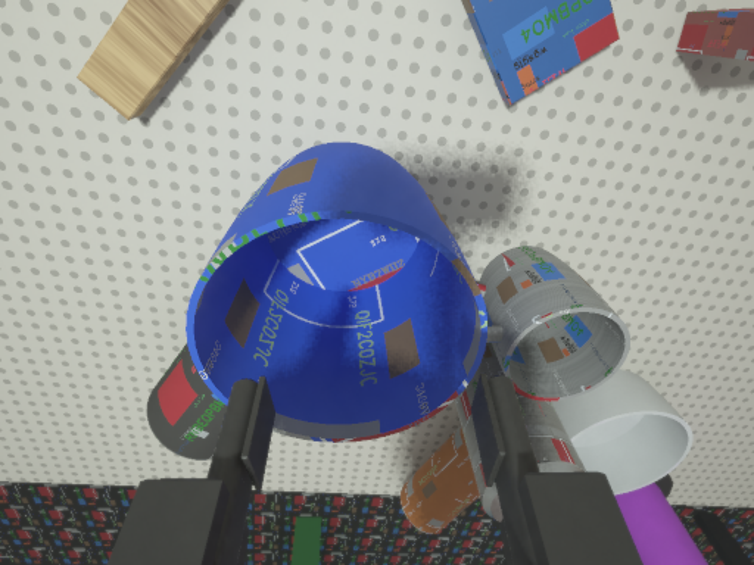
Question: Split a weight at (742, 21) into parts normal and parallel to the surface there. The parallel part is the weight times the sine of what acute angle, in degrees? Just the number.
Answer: 90

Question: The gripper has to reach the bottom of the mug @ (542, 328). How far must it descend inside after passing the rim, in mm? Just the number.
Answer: 79

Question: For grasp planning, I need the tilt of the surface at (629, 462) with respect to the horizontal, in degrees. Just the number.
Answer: 85

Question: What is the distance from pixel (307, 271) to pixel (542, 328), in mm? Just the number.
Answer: 176

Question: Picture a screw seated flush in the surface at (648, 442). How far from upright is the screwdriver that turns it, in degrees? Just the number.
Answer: 84

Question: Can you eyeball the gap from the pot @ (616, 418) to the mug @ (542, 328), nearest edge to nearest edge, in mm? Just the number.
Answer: 83

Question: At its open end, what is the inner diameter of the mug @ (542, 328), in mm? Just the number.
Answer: 67

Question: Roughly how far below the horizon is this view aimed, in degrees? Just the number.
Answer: 57

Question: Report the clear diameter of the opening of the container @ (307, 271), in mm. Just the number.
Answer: 119

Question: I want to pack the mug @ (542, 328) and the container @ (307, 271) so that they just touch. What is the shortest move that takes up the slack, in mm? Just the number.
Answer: 10

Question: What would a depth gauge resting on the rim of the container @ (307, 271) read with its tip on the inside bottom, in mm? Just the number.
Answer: 120

